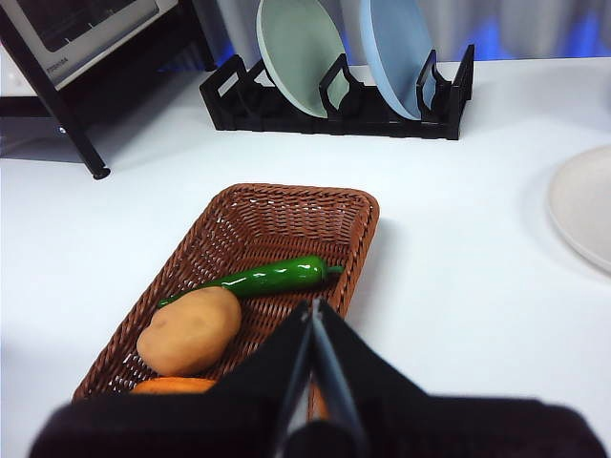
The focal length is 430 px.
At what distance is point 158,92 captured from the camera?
90.0 cm

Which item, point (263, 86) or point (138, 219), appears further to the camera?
point (263, 86)

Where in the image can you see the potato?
(189,329)

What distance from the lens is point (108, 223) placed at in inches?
23.73

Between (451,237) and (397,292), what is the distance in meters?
0.093

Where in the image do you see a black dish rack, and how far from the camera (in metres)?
[359,104], 0.669 metres

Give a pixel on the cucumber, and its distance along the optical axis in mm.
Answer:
(259, 281), 418 mm

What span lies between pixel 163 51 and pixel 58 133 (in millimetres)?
249

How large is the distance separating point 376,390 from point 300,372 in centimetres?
2.3

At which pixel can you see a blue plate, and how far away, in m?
(395, 52), 0.590 m

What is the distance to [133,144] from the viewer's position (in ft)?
2.476

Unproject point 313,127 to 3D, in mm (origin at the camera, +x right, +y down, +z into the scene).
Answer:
(1, -155, 663)

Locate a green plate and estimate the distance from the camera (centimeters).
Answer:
[300,48], 64.5 centimeters

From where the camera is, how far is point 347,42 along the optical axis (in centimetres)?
78.0

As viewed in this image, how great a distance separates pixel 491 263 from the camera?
42.9 centimetres

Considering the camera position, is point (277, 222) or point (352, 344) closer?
point (352, 344)

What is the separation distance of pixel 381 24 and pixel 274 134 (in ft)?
0.756

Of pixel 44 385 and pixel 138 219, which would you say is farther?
pixel 138 219

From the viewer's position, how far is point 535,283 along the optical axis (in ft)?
1.321

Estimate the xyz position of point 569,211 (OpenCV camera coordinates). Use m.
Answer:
(0.263, -0.017, 0.444)

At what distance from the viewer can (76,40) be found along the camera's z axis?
2.068 feet

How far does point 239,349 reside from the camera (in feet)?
1.306
